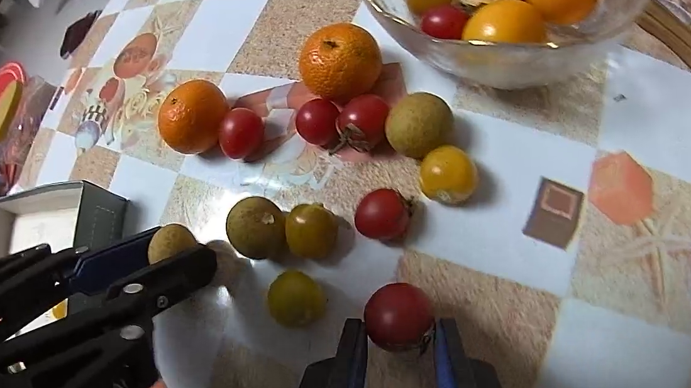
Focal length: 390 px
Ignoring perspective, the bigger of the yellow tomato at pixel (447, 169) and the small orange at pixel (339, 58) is the small orange.
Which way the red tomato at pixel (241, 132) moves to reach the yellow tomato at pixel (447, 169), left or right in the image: right.
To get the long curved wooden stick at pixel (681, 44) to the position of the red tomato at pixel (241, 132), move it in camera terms 0.213m to the left, 0.048m down and 0.025m forward.
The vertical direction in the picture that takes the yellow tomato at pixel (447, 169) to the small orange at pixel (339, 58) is up.
